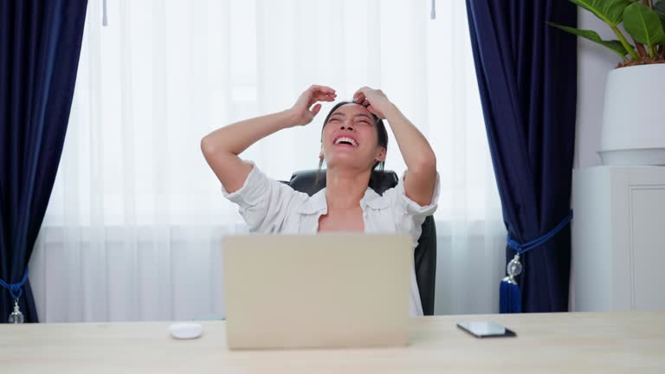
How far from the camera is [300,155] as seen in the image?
2428 mm

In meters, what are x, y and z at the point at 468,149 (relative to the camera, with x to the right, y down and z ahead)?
(0.59, -0.17, 2.54)

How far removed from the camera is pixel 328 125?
199 centimetres

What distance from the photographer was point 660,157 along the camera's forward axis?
7.13 feet

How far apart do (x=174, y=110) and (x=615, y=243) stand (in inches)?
72.1

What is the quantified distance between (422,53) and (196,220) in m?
1.19

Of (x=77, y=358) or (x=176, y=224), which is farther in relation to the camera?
(x=176, y=224)

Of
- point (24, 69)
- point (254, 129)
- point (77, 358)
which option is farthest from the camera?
point (24, 69)

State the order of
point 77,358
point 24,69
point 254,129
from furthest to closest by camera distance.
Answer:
1. point 24,69
2. point 254,129
3. point 77,358

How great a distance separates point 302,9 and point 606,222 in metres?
1.50

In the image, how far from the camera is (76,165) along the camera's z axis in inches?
95.0

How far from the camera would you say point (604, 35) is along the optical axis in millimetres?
2596

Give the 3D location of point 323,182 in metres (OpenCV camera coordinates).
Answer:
(-0.03, -0.02, 2.07)

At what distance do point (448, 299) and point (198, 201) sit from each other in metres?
1.15

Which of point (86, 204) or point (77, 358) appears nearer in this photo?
point (77, 358)

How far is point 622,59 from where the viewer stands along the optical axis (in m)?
2.51

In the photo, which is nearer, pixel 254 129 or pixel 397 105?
pixel 254 129

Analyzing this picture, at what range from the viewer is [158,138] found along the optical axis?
2404mm

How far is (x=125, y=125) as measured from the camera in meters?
2.39

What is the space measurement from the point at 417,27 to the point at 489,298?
1213 mm

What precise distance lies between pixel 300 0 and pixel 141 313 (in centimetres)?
149

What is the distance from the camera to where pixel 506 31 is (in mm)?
2463

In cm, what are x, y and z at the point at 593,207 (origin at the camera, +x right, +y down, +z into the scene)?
(104, 8, 231)
